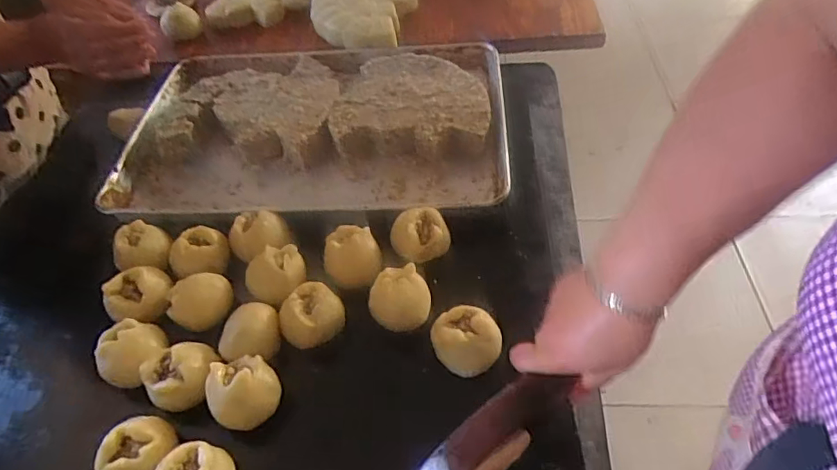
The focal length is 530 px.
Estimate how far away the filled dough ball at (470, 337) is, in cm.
59.8
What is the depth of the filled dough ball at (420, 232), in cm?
70.5
